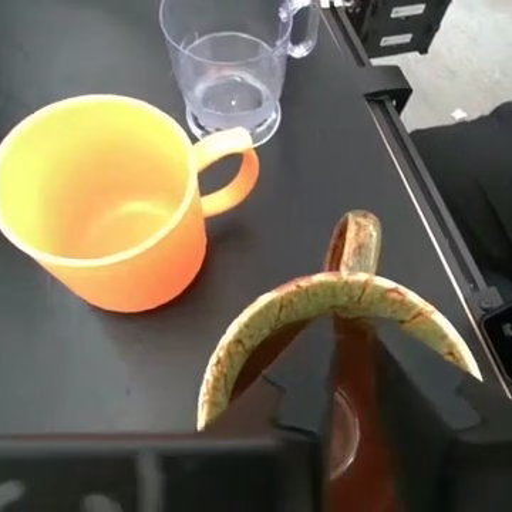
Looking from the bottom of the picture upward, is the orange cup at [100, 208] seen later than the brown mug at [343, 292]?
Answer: yes
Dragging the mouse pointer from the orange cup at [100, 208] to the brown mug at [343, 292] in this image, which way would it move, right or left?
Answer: right
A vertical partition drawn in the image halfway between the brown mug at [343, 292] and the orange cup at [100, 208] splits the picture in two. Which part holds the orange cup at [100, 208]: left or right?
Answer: left
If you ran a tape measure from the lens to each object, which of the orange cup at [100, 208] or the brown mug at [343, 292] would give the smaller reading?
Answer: the brown mug
